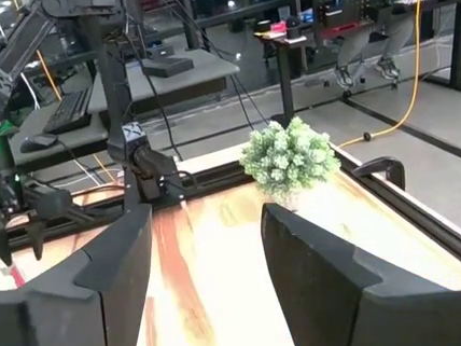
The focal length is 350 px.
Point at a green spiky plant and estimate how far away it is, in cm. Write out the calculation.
Location: (290, 162)
Opposite edges: (251, 175), (327, 137)
Size in pixels = sqrt((327 - 251)^2 + (175 - 137)^2) = 85 px
Real size ≈ 13.4 cm
Distance from the camera = focal length * real size / size in pixels = 350 * 13.4 / 85 = 55.2 cm
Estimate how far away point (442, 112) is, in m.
2.469
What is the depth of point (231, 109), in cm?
354.2
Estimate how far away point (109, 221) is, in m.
0.694
